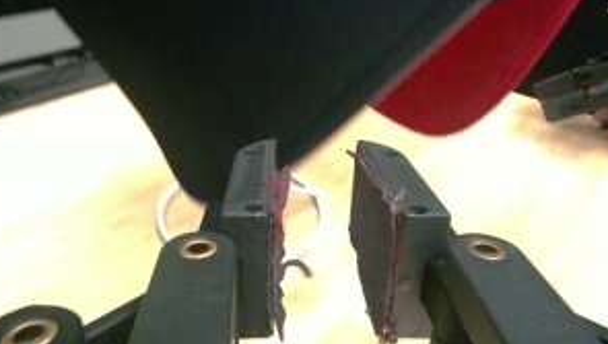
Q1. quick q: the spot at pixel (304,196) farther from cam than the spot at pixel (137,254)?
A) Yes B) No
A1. A

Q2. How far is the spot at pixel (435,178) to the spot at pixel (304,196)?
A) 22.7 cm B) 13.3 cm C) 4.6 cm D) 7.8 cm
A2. B

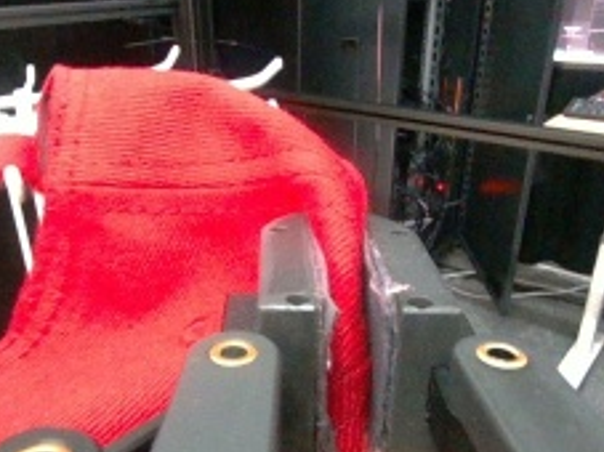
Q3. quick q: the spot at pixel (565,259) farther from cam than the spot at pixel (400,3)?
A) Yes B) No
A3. A

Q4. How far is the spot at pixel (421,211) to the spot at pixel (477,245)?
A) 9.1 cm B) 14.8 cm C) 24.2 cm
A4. C

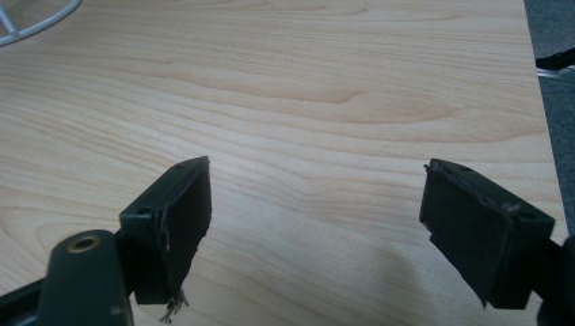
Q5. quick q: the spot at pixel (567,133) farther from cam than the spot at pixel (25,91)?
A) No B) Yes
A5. B

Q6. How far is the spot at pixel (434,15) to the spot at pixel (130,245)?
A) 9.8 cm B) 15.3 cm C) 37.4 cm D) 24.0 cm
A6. D

